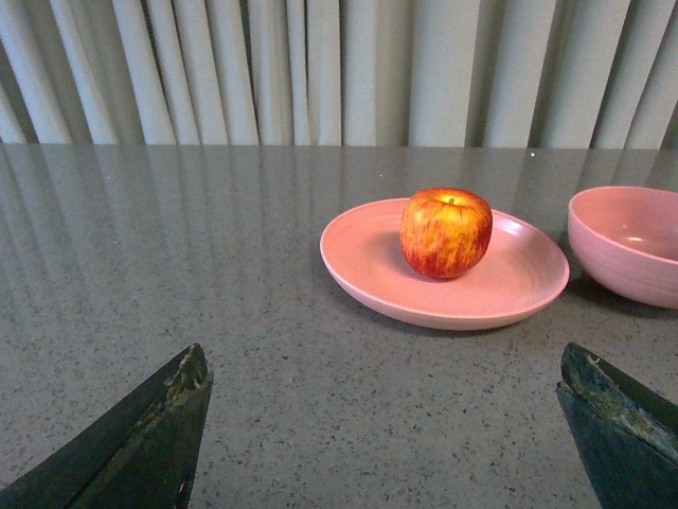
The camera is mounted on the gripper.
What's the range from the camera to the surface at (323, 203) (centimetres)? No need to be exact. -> Roughly 49 cm
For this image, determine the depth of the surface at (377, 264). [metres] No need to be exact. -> Roughly 0.36 m
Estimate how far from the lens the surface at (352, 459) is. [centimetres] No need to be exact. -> Roughly 20 cm
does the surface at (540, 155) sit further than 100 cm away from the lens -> Nope
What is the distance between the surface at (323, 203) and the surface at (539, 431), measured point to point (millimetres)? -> Roughly 340 mm
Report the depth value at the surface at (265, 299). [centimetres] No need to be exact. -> Roughly 32 cm
